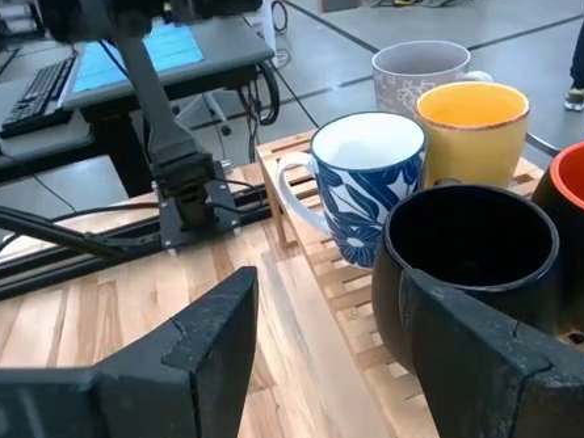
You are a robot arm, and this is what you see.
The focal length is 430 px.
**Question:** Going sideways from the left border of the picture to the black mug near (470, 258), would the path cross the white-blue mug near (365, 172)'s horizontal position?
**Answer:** Yes.

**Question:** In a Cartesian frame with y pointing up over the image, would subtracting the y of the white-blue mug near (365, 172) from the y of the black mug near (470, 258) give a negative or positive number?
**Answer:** Negative.

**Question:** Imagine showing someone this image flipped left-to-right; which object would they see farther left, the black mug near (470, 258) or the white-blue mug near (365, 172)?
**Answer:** The black mug.

